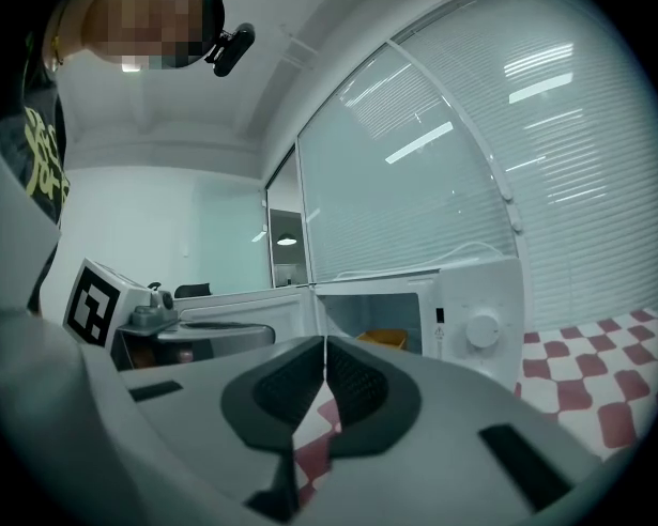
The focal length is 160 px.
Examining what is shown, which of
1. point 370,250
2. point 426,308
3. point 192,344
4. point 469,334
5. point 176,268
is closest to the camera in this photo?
point 192,344

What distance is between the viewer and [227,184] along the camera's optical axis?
66.62 inches

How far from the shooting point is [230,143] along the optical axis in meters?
1.814

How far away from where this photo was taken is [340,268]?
35.57 inches

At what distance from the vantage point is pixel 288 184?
179.0 centimetres

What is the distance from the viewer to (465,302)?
150 mm

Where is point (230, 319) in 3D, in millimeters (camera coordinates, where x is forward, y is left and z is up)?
(310, 213, -124)

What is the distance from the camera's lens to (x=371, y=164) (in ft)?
2.302

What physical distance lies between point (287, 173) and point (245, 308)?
1782 mm

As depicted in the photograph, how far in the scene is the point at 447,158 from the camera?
44.6 cm

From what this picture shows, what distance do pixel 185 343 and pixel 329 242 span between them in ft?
2.989

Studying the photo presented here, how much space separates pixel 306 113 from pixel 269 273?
168.9 centimetres

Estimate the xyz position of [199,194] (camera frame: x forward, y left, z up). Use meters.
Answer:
(1.471, 1.496, 0.791)

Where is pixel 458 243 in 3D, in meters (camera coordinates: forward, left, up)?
(0.458, -0.435, 0.064)

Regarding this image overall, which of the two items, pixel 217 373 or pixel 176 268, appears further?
pixel 176 268

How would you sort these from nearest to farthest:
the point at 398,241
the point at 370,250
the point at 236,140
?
1. the point at 398,241
2. the point at 370,250
3. the point at 236,140

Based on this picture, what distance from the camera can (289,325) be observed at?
39.8 centimetres

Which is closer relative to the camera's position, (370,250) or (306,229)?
(370,250)

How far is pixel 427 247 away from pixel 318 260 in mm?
677

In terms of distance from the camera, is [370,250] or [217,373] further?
[370,250]

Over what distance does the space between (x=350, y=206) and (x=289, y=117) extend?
1.512 meters

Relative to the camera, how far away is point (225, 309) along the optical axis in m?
0.303

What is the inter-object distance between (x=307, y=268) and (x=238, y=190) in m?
1.513
